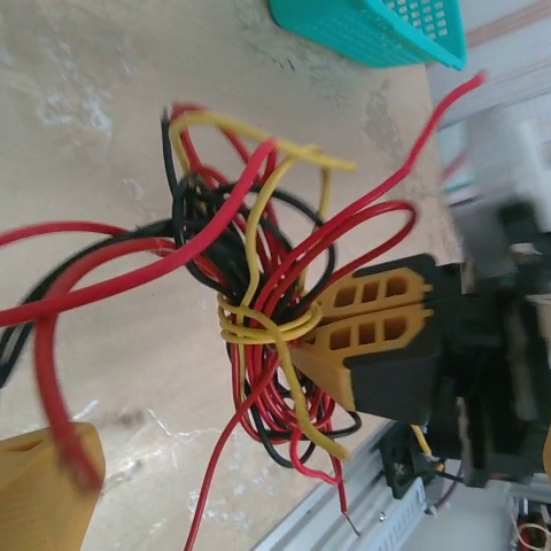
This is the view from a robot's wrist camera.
Q1. Fingertips to the teal basket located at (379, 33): how far? Measure in centimetres. Number only.
A1. 41.0

